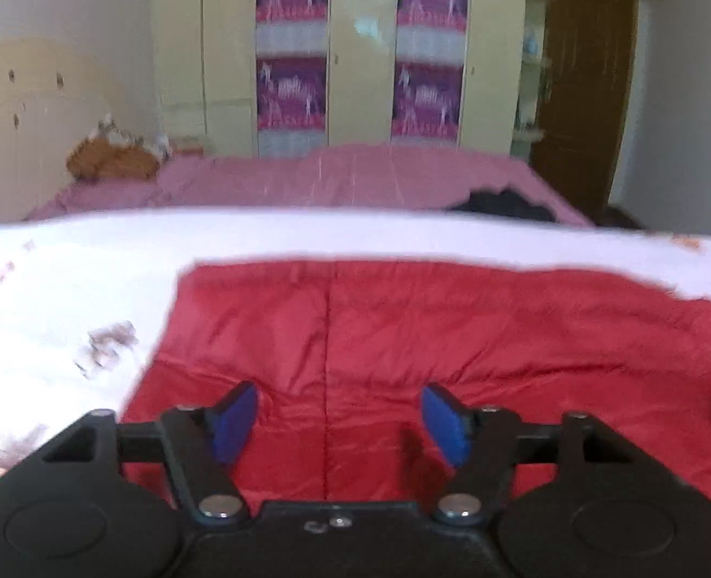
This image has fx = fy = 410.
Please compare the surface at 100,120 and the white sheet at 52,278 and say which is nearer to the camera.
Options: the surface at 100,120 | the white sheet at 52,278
the white sheet at 52,278
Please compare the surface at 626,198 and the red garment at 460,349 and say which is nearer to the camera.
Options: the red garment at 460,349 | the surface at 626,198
the red garment at 460,349
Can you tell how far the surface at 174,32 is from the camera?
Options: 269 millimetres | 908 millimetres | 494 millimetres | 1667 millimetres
1667 millimetres
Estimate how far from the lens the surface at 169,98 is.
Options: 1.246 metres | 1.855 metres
1.855 metres
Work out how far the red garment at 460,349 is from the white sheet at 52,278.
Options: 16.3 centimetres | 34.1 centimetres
34.1 centimetres
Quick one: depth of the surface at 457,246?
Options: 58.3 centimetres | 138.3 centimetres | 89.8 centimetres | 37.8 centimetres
37.8 centimetres
